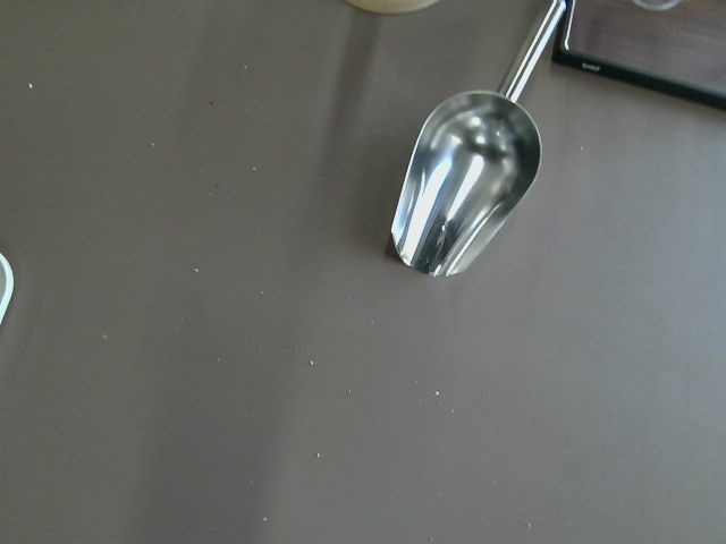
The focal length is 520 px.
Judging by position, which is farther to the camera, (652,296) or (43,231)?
(652,296)

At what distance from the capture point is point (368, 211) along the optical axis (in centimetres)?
44.7

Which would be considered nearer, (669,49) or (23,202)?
(23,202)

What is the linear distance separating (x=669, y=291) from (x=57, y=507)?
0.522 metres

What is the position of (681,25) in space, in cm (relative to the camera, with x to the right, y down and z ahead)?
(29.7, -23.0, 49.0)

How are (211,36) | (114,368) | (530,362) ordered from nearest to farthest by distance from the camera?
(114,368), (530,362), (211,36)

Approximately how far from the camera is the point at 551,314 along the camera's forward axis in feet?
1.454

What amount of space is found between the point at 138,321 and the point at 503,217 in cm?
30.3

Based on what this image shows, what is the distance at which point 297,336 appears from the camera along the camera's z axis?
0.423 metres

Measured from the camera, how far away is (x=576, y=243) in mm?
456

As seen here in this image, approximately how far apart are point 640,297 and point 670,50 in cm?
23.7

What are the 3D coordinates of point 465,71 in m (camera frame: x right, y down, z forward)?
(0.092, -0.181, 0.478)

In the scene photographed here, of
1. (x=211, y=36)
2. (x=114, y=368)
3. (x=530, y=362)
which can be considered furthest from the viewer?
(x=211, y=36)

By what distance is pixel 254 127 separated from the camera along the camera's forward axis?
0.454m

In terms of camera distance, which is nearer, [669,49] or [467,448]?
[467,448]

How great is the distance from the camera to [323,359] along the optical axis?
422 mm

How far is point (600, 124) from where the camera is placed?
47.9cm

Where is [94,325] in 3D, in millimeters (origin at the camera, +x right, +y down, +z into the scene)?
(-212, 44, 413)

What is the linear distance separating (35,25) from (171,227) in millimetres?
221

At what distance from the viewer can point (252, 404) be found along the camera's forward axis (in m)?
0.411

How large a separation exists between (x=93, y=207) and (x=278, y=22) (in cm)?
23.0

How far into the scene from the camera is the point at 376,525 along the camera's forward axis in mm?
402

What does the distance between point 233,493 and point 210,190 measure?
0.242 m
